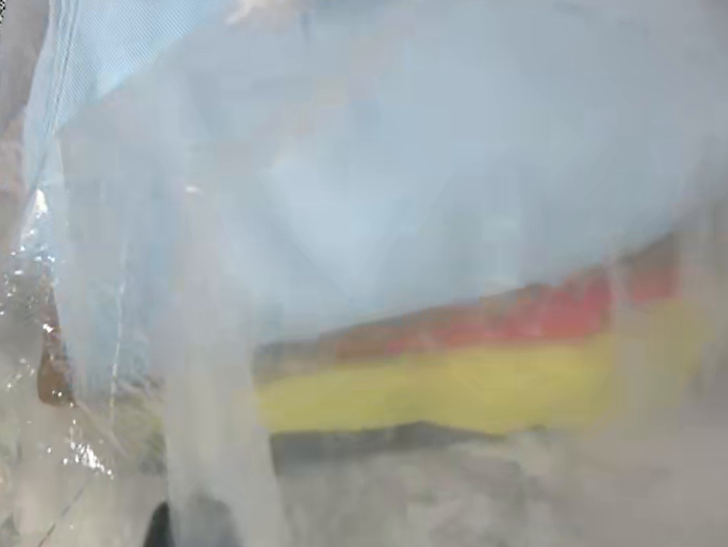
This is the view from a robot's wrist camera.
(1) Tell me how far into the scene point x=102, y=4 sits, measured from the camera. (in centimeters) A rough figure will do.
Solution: 30 cm
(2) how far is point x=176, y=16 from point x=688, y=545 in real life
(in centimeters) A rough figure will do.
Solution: 27 cm
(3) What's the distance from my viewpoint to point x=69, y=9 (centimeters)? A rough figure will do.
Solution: 31 cm
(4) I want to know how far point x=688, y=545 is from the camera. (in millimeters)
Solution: 300 mm
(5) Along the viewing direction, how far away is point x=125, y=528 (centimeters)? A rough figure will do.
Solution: 40 cm
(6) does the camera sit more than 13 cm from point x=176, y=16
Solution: Yes
